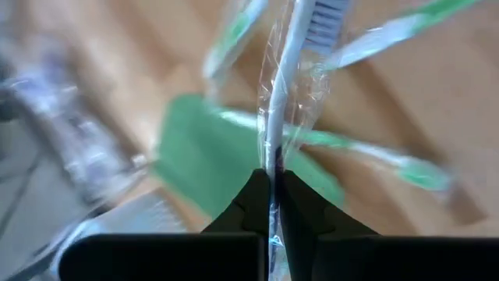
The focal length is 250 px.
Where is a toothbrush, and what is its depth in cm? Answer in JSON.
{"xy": [422, 18], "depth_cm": 15.5}
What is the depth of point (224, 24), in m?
0.216
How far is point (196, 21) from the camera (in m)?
0.226
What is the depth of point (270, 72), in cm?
21.1
